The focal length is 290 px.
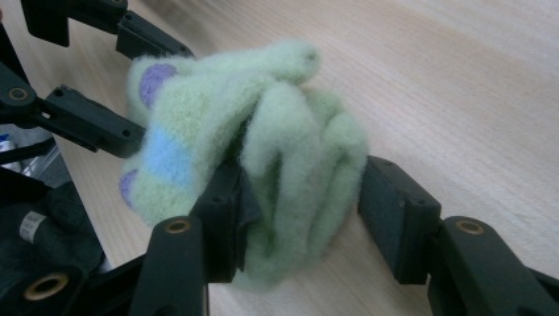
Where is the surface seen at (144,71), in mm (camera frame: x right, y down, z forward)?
(-45, -29, 95)

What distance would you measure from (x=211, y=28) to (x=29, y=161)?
1539 millimetres

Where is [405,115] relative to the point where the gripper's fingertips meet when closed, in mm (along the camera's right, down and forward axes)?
(42, -24, 3)

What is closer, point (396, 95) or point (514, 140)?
point (514, 140)

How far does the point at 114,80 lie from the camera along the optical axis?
192 mm

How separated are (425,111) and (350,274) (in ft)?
0.228

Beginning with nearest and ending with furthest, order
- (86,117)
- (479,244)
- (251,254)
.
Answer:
(479,244) → (251,254) → (86,117)

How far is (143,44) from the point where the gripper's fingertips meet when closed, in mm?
95

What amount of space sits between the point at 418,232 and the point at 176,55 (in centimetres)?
12.1

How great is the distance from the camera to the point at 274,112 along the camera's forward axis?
0.076 m

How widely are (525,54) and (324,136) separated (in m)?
0.085

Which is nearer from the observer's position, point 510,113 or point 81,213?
point 510,113

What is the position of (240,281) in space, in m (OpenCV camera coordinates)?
(-0.015, 0.047, 0.108)

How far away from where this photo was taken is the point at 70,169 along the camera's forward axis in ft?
0.596

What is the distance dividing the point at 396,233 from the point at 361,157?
0.026 metres

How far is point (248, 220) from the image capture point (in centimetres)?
8.0

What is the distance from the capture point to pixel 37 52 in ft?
0.789

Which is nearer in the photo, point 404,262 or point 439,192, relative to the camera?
point 404,262

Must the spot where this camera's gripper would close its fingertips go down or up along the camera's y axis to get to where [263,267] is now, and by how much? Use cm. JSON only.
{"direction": "down", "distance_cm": 2.8}

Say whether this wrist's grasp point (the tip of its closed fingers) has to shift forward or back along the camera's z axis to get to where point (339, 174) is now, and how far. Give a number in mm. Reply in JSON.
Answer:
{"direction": "back", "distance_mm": 22}

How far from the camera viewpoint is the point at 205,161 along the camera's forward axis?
8.5 cm

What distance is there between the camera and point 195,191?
8.8cm

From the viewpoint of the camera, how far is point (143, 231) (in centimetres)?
14.6

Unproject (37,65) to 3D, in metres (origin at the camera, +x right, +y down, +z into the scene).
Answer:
(-0.199, -0.076, 0.234)

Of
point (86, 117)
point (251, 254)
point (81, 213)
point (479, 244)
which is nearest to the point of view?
point (479, 244)

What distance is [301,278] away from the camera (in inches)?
4.36
